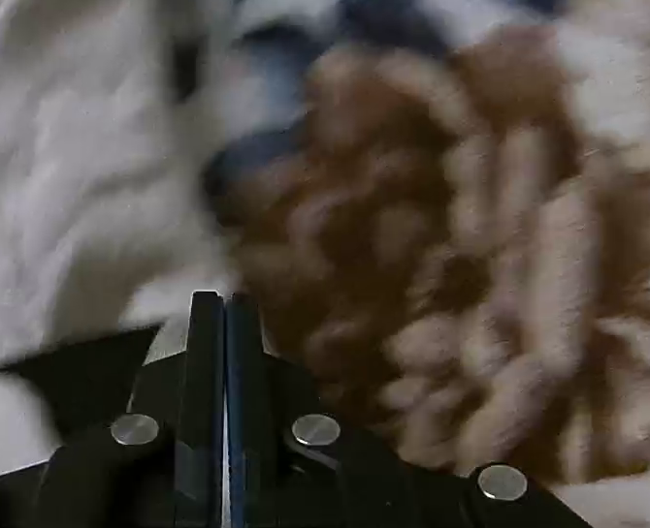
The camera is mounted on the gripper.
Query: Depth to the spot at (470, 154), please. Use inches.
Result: I'd say 6.8 in.
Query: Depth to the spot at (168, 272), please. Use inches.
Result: I'd say 6.1 in.
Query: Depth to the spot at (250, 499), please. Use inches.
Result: I'd say 2.9 in.
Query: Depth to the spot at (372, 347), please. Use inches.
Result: I'd say 6.7 in.
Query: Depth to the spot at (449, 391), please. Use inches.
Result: I'd say 6.7 in.
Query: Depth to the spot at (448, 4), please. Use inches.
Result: I'd say 6.8 in.
